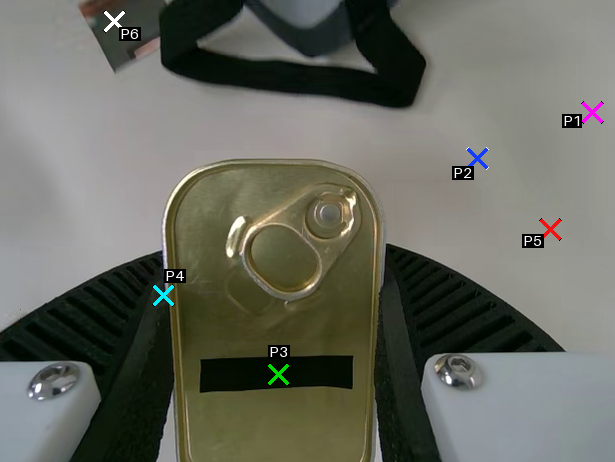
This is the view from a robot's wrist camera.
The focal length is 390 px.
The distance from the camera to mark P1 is 253 millimeters.
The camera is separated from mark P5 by 241 millimeters.
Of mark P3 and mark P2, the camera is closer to mark P3.
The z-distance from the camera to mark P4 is 95 millimeters.
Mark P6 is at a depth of 290 millimeters.
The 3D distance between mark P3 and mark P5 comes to 216 millimeters.
